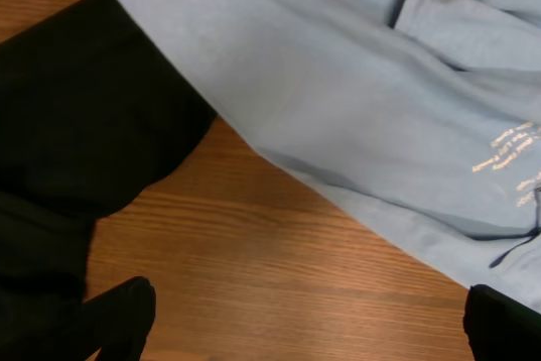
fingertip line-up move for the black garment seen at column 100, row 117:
left by 15.4 centimetres / up by 0.9 centimetres
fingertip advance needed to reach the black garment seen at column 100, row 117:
16.0 centimetres
